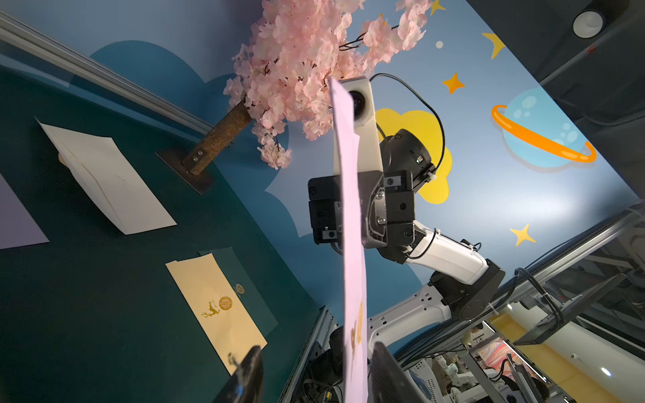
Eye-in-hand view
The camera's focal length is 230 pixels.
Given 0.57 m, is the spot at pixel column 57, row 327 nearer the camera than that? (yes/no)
Yes
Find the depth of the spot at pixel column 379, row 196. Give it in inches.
8.2 in
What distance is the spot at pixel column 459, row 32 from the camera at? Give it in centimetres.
68.0 cm
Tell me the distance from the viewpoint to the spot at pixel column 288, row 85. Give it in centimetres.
48.1 cm
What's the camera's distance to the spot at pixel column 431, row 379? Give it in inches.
39.5 in
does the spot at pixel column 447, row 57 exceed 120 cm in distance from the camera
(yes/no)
No
